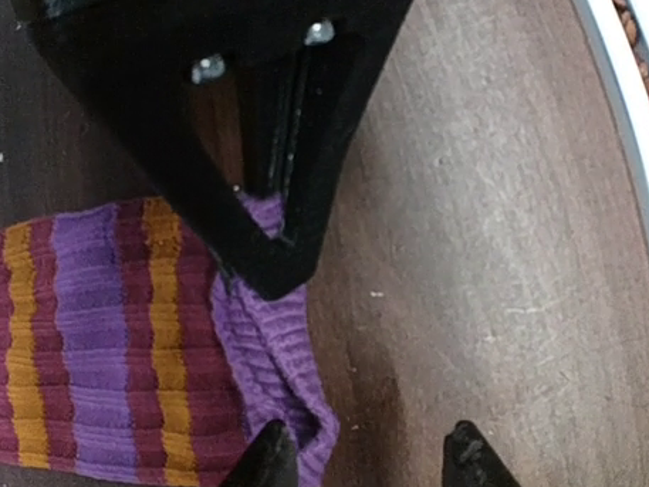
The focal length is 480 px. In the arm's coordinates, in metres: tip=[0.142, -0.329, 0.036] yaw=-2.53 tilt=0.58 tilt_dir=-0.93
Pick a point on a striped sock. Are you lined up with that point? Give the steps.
Striped sock: at (60, 348)
Going straight down, the gripper lands at: (371, 407)
Offset right in the picture ~ -0.092 m
Offset up in the picture ~ 0.011 m
Picture right, in the arm's axes = (cos(yaw), sin(yaw)) = (cos(-2.53), sin(-2.53)) = (-0.819, -0.574)
Picture up, in the arm's axes = (-sin(yaw), cos(yaw)) = (0.574, -0.819)
Move = offset right * picture right + offset up * picture up = -0.092 * (-0.819, -0.574) + 0.011 * (0.574, -0.819) = (0.082, 0.044) m
New position = tip + move = (0.142, -0.329) + (0.082, 0.044) = (0.224, -0.285) m
Length of the move = sqrt(0.082**2 + 0.044**2) = 0.093 m
Lined up (within 0.02 m)? 0.093 >= 0.02, so no
